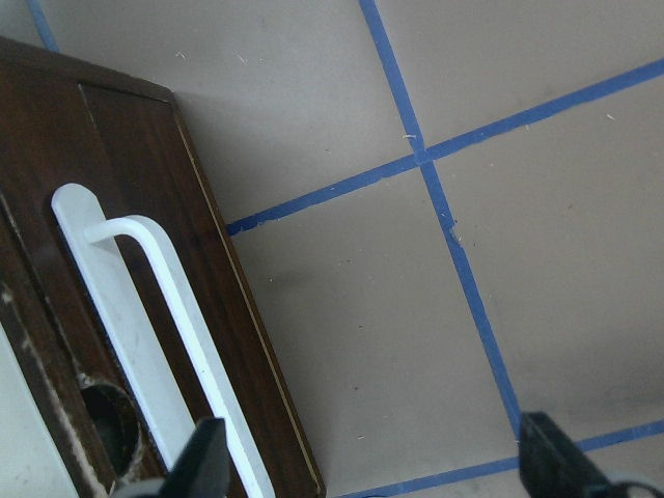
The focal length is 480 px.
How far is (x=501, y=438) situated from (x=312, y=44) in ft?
1.073

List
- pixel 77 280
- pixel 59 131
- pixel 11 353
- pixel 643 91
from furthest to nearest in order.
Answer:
pixel 643 91 → pixel 59 131 → pixel 77 280 → pixel 11 353

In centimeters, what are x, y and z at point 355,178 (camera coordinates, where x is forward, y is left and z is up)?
(35.3, -1.3, 4.9)

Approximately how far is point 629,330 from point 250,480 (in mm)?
278

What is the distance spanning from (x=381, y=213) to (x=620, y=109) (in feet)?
0.570

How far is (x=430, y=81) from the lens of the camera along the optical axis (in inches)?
13.14

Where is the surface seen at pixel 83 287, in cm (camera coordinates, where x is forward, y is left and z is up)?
(20.8, 11.1, -1.8)

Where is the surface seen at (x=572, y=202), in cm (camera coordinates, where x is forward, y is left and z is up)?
(33.2, -16.2, 3.0)

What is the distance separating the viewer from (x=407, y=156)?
34.5cm

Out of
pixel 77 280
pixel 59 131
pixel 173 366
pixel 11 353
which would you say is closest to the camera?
pixel 11 353

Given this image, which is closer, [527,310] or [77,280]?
[77,280]

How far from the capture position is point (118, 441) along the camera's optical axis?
20.7 cm

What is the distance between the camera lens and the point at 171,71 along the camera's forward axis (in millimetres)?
362

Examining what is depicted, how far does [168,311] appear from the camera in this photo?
0.851ft

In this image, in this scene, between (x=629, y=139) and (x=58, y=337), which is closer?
(x=58, y=337)

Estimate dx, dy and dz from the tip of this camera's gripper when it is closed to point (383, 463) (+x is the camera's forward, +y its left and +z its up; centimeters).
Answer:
(22.8, -2.6, -11.6)

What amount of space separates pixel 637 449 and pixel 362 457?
20.7 centimetres

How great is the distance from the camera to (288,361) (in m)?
0.385

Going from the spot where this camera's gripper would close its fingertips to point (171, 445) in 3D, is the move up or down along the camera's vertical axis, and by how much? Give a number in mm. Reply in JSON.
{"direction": "down", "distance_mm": 32}

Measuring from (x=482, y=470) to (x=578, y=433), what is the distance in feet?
0.254

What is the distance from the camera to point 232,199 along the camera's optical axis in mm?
371

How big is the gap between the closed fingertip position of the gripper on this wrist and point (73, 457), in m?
0.115

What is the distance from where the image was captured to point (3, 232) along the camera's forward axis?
0.589 feet

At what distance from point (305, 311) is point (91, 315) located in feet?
0.619

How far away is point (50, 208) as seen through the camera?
0.673ft

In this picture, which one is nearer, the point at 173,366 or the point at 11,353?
the point at 11,353

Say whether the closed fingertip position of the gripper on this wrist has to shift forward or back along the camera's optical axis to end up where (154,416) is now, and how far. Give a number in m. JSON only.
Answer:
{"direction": "forward", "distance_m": 0.056}
